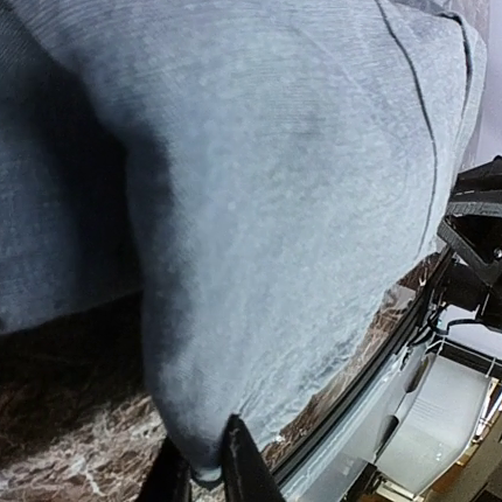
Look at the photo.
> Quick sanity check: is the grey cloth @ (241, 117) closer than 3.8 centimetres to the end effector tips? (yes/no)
no
